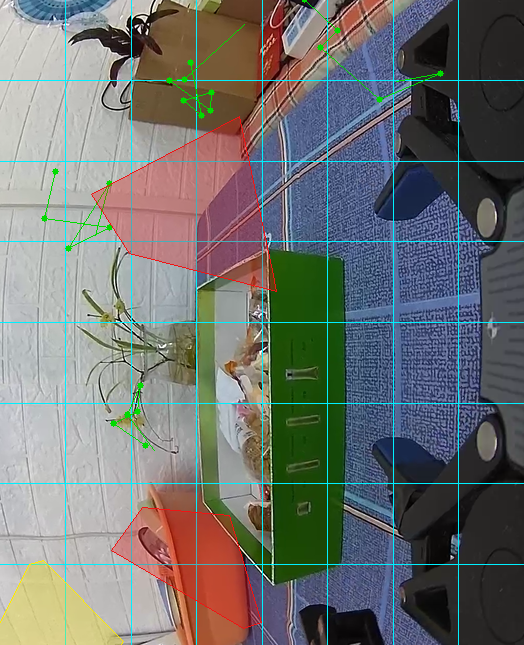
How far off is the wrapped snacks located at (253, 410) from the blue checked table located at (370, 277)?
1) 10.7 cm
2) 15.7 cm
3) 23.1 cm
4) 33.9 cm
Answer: 2
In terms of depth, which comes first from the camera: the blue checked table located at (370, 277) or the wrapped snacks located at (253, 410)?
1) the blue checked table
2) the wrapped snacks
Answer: 1
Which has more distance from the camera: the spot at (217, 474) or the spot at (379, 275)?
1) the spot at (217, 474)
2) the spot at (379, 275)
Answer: 1
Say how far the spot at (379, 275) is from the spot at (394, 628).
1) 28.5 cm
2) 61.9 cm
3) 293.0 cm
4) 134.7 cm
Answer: 1
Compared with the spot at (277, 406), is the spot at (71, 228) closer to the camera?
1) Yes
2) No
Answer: 2
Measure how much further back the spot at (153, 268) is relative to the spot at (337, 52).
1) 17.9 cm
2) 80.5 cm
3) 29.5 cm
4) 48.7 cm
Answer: 3
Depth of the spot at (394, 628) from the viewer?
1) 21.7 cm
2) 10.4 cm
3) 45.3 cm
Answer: 1
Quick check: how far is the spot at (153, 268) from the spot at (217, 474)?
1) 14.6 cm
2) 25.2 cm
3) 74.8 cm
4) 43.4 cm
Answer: 4
